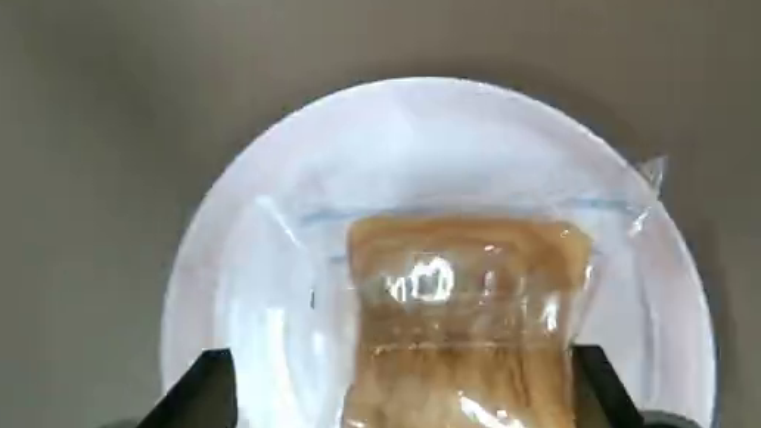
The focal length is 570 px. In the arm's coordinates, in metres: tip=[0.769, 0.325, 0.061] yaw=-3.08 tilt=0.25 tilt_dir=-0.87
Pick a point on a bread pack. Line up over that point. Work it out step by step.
Bread pack: at (460, 347)
Going straight down, the gripper lands at: (421, 334)
Offset right in the picture ≈ 0.012 m
Offset up in the picture ≈ -0.003 m
Picture right, in the arm's axes = (cos(yaw), sin(yaw)) = (cos(-3.08), sin(-3.08)) = (-0.998, -0.062)
Picture up, in the arm's axes = (-sin(yaw), cos(yaw)) = (0.062, -0.998)
Move = offset right * picture right + offset up * picture up = 0.012 * (-0.998, -0.062) + (-0.003) * (0.062, -0.998) = (-0.012, 0.002) m
New position = tip + move = (0.769, 0.325) + (-0.012, 0.002) = (0.757, 0.327) m
Distance to move = sqrt((-0.012)^2 + 0.002^2) = 0.012 m
Lined up to begin with (within 0.02 m)? 0.012 < 0.02, so yes
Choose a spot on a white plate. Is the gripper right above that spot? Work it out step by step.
White plate: at (247, 220)
Going straight down, the gripper lands at: (421, 334)
Offset right in the picture ≈ -0.072 m
Offset up in the picture ≈ 0.033 m
Picture right, in the arm's axes = (cos(yaw), sin(yaw)) = (cos(-3.08), sin(-3.08)) = (-0.998, -0.062)
Picture up, in the arm's axes = (-sin(yaw), cos(yaw)) = (0.062, -0.998)
Move = offset right * picture right + offset up * picture up = -0.072 * (-0.998, -0.062) + 0.033 * (0.062, -0.998) = (0.074, -0.028) m
New position = tip + move = (0.769, 0.325) + (0.074, -0.028) = (0.843, 0.297) m
Distance to move = sqrt(0.074^2 + (-0.028)^2) = 0.079 m
Lined up (within 0.02 m)? 0.079 >= 0.02, so no
